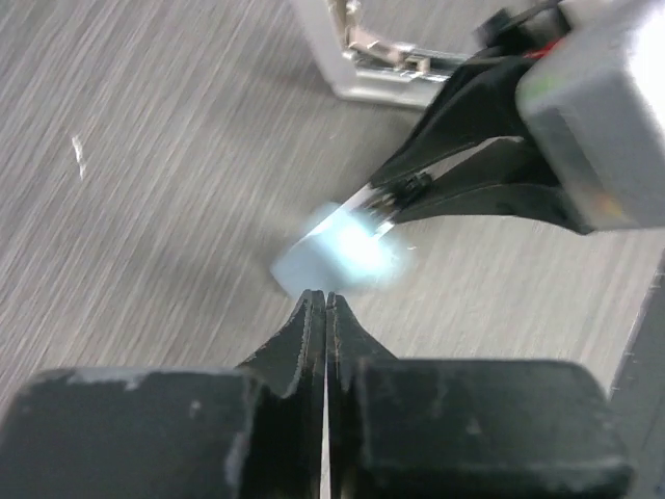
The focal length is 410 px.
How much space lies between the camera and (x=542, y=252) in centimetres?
27.4

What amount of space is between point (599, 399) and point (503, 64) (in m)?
0.119

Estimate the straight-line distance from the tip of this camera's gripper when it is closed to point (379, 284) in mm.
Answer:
110

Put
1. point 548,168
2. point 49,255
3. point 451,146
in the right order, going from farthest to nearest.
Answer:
1. point 49,255
2. point 451,146
3. point 548,168

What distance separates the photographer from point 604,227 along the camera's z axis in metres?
0.093

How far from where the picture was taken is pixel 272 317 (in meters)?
0.243

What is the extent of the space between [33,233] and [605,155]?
0.262m

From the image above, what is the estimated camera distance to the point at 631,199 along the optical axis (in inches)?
3.22

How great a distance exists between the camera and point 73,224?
227 mm

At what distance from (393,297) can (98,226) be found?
0.178m

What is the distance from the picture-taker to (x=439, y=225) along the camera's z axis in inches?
10.33

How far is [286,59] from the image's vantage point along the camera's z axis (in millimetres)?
250

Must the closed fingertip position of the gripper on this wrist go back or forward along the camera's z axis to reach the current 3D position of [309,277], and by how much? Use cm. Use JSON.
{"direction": "forward", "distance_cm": 7.1}

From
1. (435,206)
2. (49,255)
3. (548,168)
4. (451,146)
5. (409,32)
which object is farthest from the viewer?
(409,32)

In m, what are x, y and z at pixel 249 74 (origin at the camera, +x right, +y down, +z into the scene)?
(-0.051, -0.107, 0.246)

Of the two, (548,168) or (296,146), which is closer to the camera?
(548,168)

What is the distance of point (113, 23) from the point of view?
0.234 meters

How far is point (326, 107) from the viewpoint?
0.253 m

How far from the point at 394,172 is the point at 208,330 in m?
0.138

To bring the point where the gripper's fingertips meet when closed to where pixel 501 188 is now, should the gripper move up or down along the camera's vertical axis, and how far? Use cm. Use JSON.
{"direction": "up", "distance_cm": 4.4}

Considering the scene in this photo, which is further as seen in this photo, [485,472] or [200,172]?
[200,172]

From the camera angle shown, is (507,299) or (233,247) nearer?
(233,247)

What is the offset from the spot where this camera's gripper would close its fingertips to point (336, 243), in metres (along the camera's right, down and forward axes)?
(0.005, -0.022, 0.057)

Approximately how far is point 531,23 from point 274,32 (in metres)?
0.172

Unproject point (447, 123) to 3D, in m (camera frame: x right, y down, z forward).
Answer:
(0.046, -0.051, 0.163)

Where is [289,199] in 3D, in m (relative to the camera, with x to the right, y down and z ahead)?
(-0.027, -0.032, 0.247)

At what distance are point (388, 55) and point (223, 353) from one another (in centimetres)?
19.2
